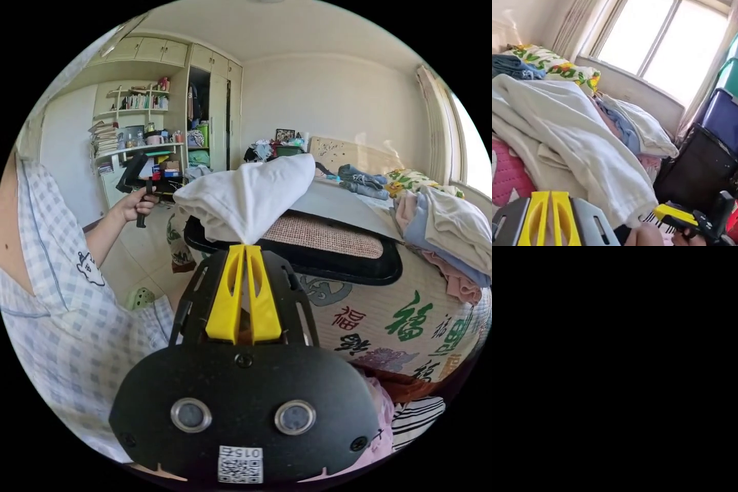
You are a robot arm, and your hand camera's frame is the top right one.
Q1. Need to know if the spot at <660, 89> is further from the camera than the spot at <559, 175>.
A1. yes

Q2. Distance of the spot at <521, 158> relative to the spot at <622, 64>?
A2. 2.87 meters

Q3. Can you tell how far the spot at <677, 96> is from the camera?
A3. 2.56 meters

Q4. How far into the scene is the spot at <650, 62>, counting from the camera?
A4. 2.75 meters

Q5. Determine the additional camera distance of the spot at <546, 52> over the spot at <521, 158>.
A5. 1.91 meters

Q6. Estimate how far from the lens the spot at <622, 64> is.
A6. 2.91 meters

